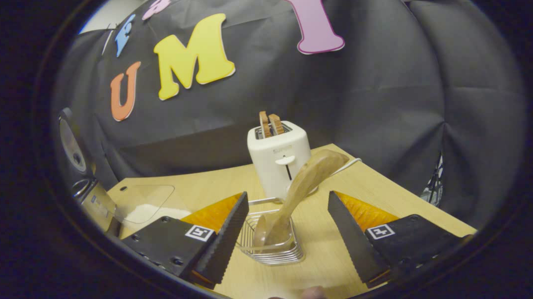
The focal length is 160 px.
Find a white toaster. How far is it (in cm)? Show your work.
Pixel: (281, 151)
Opposite edges: (255, 167), (310, 152)
Size in pixels = sqrt((310 - 255)^2 + (167 - 152)^2) = 57 px
Real size ≈ 11.9 cm
Distance = focal length * real size / size in pixels = 160 * 11.9 / 57 = 33.4 cm
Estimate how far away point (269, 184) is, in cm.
32.5
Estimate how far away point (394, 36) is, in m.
0.374
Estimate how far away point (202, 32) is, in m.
0.432
